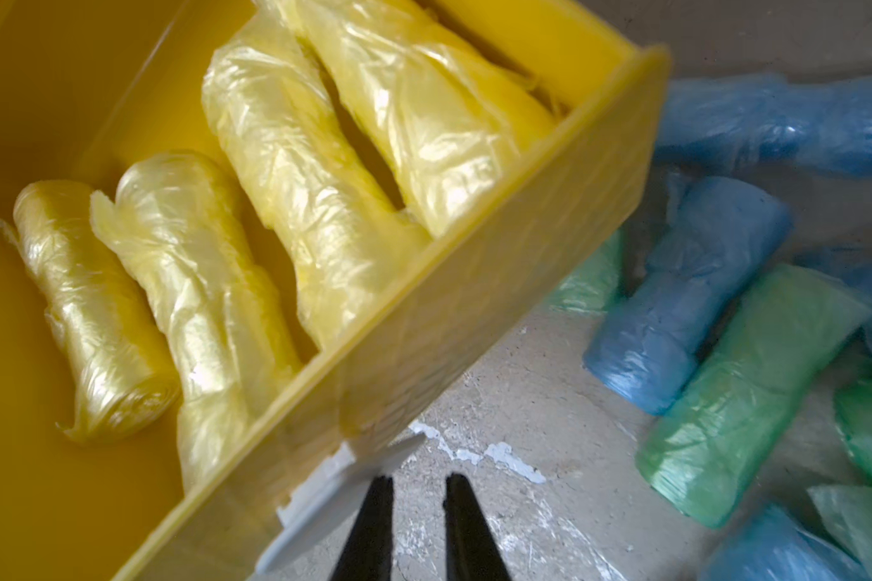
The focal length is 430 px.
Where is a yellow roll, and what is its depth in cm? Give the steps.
Position in the image: (174, 232)
Endpoints: (159, 326), (273, 286)
Apparent size = √((273 − 159)² + (326 − 286)²) = 121 px
True size ≈ 3.6 cm
Depth = focal length × true size ÷ apparent size = 430 × 3.6 ÷ 121 = 12.8 cm
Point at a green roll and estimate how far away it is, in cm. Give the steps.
Position in the image: (706, 449)
Endpoints: (670, 501), (826, 276)
Apparent size = √((826 − 670)² + (501 − 276)²) = 274 px
True size ≈ 10.5 cm
Depth = focal length × true size ÷ apparent size = 430 × 10.5 ÷ 274 = 16.5 cm
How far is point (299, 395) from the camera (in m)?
0.065
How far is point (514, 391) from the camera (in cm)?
24.9
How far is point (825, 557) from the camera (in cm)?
15.2
